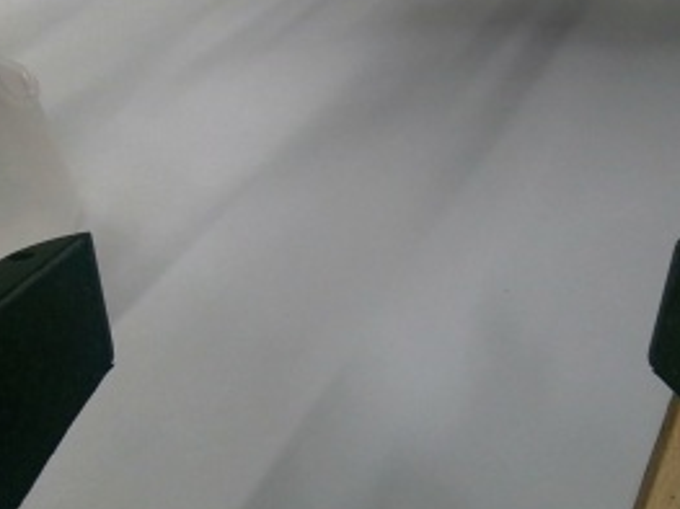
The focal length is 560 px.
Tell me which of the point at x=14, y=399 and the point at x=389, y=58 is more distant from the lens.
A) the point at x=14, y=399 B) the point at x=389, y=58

B

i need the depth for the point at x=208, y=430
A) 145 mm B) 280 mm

A

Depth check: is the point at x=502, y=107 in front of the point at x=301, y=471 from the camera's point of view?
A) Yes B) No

B

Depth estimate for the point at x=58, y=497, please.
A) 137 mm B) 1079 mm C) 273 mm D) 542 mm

A

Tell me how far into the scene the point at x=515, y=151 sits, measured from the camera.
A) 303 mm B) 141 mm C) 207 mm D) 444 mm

C

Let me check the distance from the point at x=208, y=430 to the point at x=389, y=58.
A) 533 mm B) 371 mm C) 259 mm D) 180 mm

D

